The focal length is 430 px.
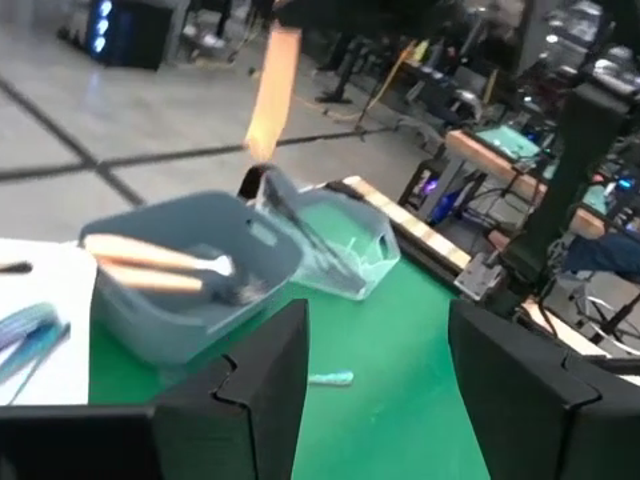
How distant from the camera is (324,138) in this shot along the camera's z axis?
3.74 metres

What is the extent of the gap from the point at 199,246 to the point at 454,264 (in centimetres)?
47.0

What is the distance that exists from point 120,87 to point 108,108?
39.6 centimetres

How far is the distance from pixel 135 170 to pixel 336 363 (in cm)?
200.6

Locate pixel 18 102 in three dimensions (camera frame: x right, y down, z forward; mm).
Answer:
(-1528, -700, 2252)

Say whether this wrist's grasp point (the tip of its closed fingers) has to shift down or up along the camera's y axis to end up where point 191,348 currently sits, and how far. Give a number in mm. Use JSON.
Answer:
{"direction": "down", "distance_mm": 74}

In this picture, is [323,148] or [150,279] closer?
[150,279]

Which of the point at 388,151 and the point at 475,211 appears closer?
the point at 475,211

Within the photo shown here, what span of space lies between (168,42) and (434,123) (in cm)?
279.9

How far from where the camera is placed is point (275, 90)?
0.25 meters

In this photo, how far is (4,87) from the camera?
2319 millimetres

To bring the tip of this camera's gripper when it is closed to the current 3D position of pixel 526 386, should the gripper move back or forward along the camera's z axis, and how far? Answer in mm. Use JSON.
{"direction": "back", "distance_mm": 40}

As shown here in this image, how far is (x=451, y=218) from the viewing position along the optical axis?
2740mm

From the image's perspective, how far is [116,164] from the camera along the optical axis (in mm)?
2154

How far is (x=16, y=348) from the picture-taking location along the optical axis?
32.9 cm

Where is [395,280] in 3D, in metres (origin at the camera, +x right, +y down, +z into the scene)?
(0.120, 0.064, 0.678)

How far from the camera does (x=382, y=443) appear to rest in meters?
0.42

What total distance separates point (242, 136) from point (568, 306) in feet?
8.25

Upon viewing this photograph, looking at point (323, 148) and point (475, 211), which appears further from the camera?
point (323, 148)

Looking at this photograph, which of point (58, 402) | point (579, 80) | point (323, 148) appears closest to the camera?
point (58, 402)

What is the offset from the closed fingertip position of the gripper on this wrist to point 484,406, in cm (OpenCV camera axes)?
(1.7, 1.3, -2.5)

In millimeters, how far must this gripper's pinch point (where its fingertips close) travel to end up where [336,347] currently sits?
407

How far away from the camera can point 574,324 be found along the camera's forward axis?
2587 millimetres

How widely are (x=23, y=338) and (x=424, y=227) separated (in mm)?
740

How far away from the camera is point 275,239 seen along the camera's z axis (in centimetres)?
50.0

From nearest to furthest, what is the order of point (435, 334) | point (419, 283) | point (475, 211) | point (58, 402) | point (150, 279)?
point (58, 402)
point (150, 279)
point (435, 334)
point (419, 283)
point (475, 211)

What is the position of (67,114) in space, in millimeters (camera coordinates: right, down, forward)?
(-1341, -671, 2354)
